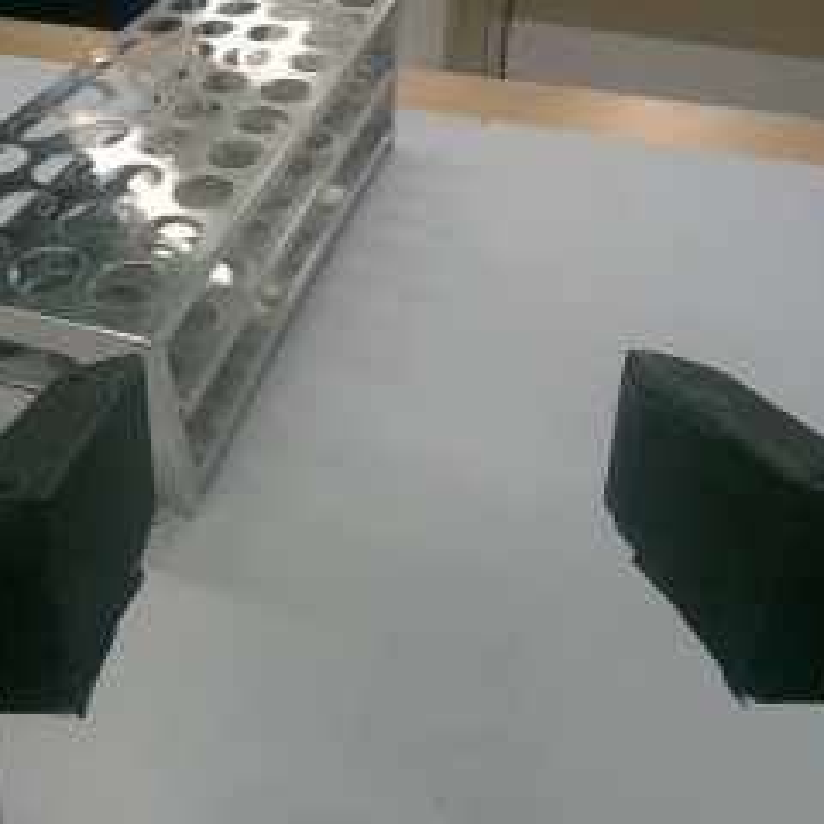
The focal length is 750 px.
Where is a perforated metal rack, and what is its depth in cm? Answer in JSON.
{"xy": [118, 231], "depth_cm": 20.7}
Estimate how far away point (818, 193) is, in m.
0.35
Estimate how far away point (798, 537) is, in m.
0.07
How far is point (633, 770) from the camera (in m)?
0.18
